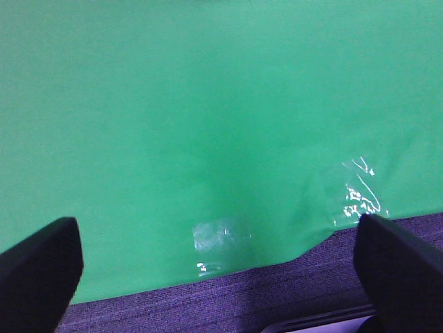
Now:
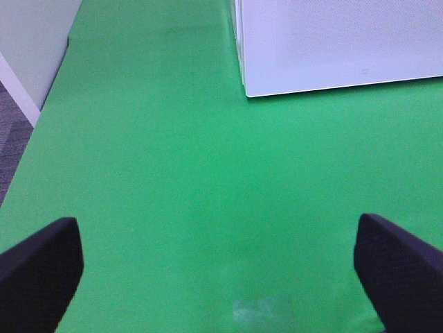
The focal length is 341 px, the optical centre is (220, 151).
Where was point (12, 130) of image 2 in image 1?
out of view
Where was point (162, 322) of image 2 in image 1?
[127, 249]
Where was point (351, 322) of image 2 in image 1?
[301, 235]
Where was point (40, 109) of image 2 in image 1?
out of view
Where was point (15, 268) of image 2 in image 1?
on the gripper
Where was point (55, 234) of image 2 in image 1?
on the gripper
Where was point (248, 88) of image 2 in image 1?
out of view
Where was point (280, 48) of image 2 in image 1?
out of view
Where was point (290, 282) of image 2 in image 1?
[247, 202]
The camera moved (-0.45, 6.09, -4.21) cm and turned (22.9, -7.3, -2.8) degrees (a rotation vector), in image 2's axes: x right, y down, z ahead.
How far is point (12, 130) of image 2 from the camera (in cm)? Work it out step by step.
Same point in image 1: out of view, so can't triangulate
Depth by eye ≈ 164.5 cm
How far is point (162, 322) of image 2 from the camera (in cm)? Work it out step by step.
Same point in image 1: (127, 249)
Lens distortion: small
Without the rotation = (127, 249) rotated by (-22.9, 7.3, 2.8) degrees = (148, 415)
Parallax in y = 415 - 322 = 93 px
Pixels from centre = 415 - 151 = 264 px
Depth = (focal length * move down - pixels from centre * move ahead) / parallax = (341 * 6.09 - 264 * (-4.21)) / 93 = (2076.69 - (-1111.44)) / 93 = 3188.13 / 93 = 34.3 cm
